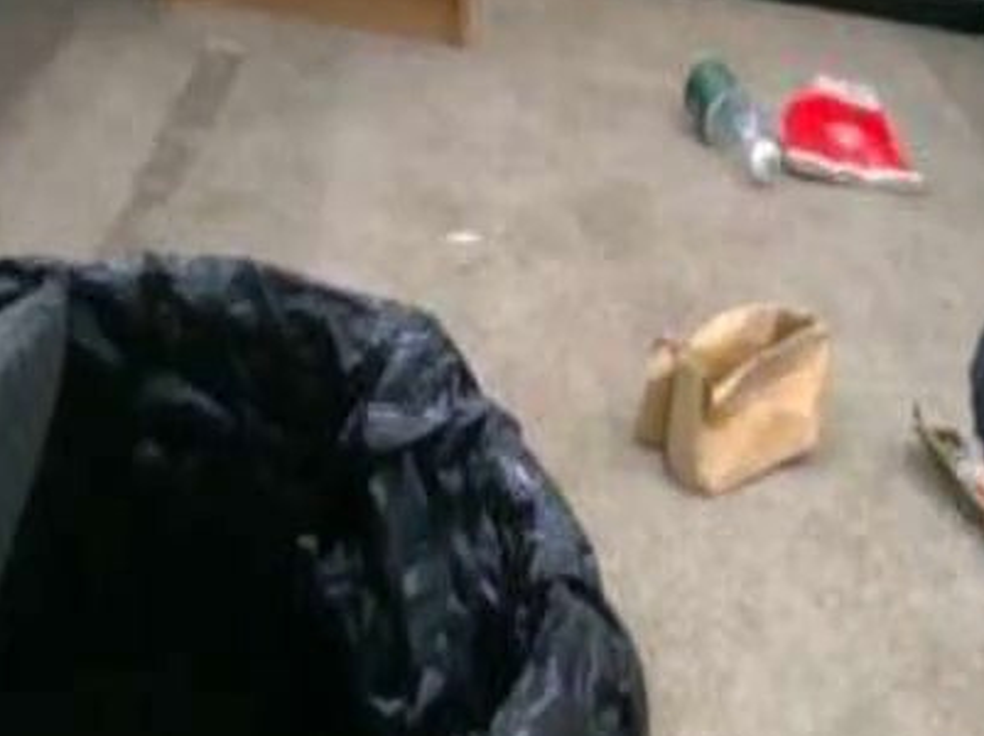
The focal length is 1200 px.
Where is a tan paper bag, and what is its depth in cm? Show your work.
Location: (734, 391)
Edges: (639, 441), (829, 354)
Apparent size = sqrt((829 - 639)**2 + (441 - 354)**2) = 209 px
Real size ~ 16.8 cm
Distance = focal length * real size / apparent size = 1200 * 16.8 / 209 = 96.5 cm
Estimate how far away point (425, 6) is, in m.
1.516
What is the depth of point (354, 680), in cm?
41.2
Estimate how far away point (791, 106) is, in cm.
138.7
